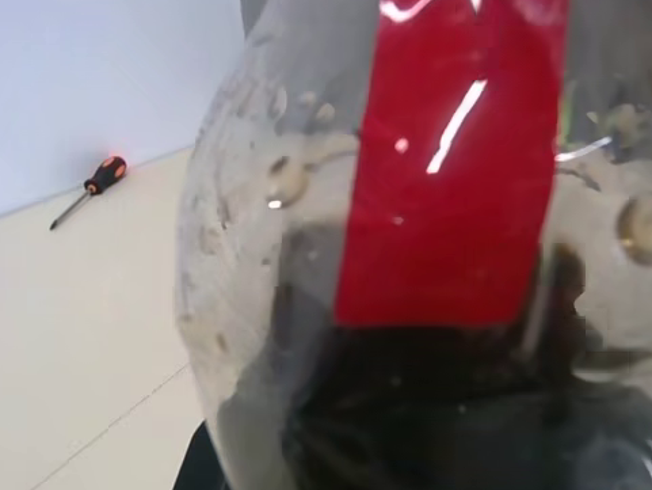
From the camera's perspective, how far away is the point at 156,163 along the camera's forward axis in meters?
0.743

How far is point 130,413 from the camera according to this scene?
0.924 ft

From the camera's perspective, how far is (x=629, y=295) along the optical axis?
0.148 metres

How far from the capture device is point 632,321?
0.144m

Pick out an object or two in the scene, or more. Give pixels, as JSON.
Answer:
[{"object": "bottle", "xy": [471, 278]}]

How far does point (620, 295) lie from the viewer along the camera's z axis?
5.76 inches

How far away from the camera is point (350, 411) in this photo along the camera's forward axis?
3.20 inches

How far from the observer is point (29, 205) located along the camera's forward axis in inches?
25.04

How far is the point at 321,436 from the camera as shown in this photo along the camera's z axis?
88 mm
